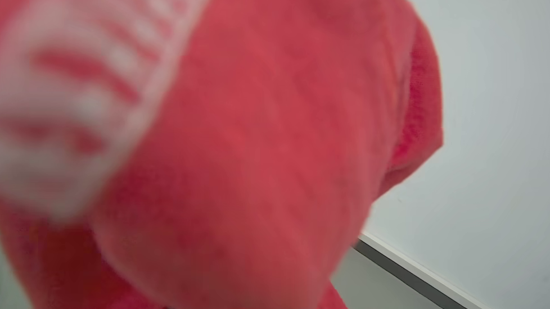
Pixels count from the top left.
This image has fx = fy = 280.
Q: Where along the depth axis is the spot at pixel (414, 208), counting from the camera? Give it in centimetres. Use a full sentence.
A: The camera sees the spot at pixel (414, 208) at a depth of 63.8 centimetres.
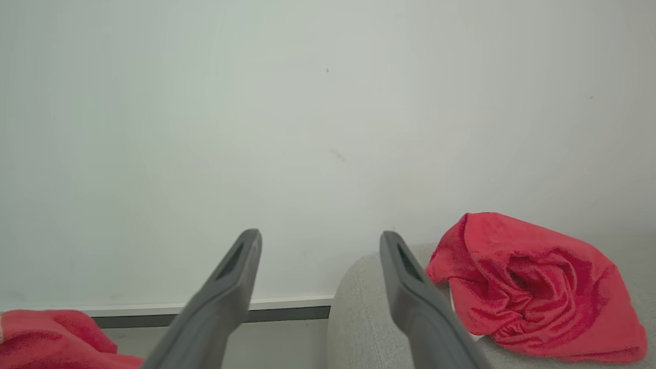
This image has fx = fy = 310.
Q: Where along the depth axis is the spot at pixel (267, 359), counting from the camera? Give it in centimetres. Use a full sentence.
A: The camera sees the spot at pixel (267, 359) at a depth of 64.7 centimetres.
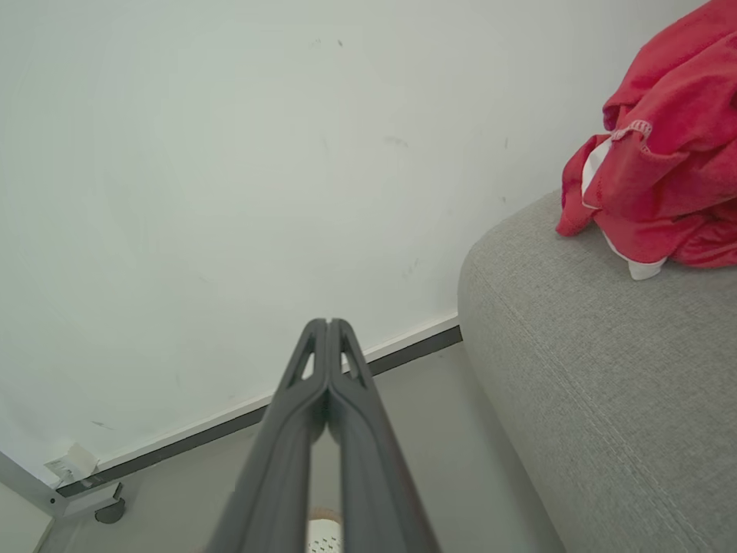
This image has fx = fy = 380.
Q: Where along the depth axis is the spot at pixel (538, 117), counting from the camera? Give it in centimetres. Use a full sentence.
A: The camera sees the spot at pixel (538, 117) at a depth of 63.2 centimetres.
